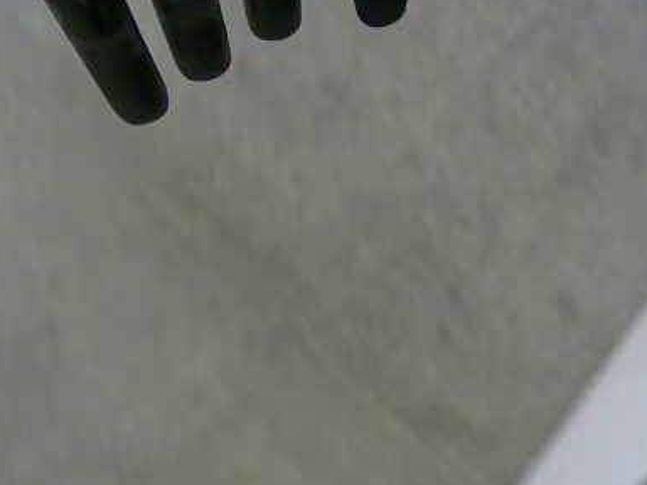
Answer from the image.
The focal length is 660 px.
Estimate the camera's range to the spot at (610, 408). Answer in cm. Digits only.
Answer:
57.3
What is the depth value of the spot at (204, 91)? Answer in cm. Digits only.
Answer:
65.1
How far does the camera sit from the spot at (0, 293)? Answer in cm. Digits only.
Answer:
57.1
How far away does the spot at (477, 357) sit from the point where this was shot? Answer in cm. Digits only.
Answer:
62.9
